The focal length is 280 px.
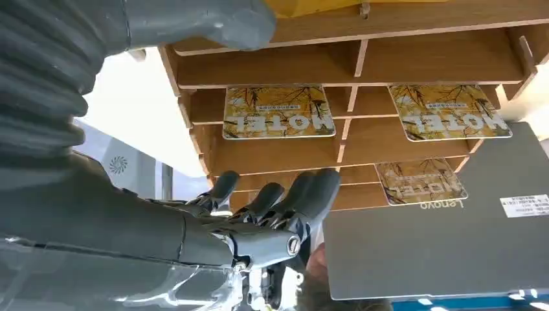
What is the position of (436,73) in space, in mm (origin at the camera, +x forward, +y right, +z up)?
(155, 90, 47)

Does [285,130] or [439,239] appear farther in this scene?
[439,239]

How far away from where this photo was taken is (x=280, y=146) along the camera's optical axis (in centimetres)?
22.5

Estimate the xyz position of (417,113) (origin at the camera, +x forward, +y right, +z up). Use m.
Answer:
(0.145, 0.074, 0.023)

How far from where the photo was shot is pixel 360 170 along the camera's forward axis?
237mm

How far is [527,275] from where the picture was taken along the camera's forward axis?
1.177 feet

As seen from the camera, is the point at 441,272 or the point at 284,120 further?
the point at 441,272

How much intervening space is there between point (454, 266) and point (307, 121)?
36.6 cm

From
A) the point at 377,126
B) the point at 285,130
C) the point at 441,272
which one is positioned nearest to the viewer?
the point at 285,130

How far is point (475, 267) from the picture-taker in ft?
1.21

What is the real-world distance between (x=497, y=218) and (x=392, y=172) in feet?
0.99

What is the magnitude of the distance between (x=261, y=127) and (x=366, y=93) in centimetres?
8.4

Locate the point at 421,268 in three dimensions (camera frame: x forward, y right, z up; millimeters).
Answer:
(376, 199, -151)

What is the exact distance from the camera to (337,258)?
0.40m

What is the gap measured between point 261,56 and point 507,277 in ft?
1.40

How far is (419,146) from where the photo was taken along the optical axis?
0.701 ft

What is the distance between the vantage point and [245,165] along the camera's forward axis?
220mm

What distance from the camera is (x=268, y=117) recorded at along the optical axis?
0.14m

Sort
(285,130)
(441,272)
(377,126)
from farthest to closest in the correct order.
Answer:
1. (441,272)
2. (377,126)
3. (285,130)

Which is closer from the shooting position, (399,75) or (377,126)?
(399,75)

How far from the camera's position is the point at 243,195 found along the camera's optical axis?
0.26 m

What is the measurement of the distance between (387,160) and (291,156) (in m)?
0.07

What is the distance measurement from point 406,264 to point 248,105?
1.157 ft
